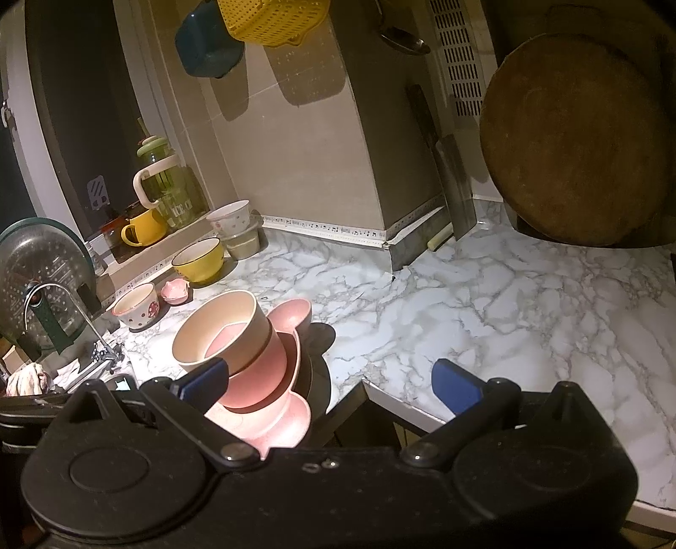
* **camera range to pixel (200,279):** 681 millimetres
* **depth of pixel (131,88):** 592 millimetres
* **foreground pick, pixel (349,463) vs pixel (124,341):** pixel (349,463)
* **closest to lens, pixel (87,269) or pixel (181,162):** pixel (87,269)
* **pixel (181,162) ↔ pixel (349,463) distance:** 871 millimetres
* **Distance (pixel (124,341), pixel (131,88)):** 662 millimetres
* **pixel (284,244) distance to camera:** 737 millimetres
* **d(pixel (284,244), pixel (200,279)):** 214 millimetres
